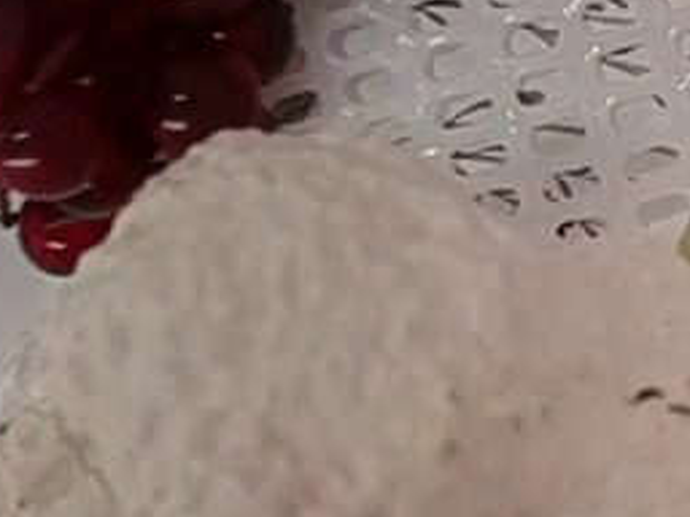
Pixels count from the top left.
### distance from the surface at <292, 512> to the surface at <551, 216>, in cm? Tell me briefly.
Straight-line distance, the surface at <292, 512> to the surface at <551, 216>: 12.0 centimetres.

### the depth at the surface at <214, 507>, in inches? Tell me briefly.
The surface at <214, 507> lies at roughly 2.7 inches from the camera.

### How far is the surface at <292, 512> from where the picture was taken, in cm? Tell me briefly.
The distance between the lens and the surface at <292, 512> is 6.7 centimetres.

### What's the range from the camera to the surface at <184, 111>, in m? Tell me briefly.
The surface at <184, 111> is at a depth of 0.144 metres.

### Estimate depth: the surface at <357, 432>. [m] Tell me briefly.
The surface at <357, 432> lies at roughly 0.070 metres from the camera.

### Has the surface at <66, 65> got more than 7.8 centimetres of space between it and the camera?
Yep

